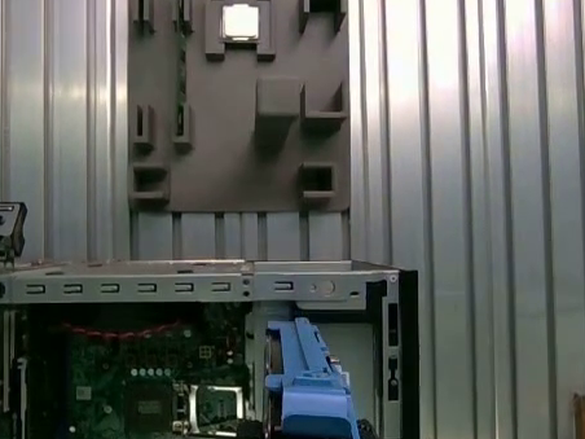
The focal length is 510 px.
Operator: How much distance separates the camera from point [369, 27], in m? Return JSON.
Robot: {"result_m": 0.498}
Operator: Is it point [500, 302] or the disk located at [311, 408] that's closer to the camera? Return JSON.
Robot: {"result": "disk located at [311, 408]"}
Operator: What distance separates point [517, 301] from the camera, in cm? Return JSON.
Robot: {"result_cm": 49.6}
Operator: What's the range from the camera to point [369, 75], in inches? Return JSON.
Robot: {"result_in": 19.5}
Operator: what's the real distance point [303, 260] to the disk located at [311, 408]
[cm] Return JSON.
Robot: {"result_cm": 35.4}
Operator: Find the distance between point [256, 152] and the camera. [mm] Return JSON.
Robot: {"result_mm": 476}
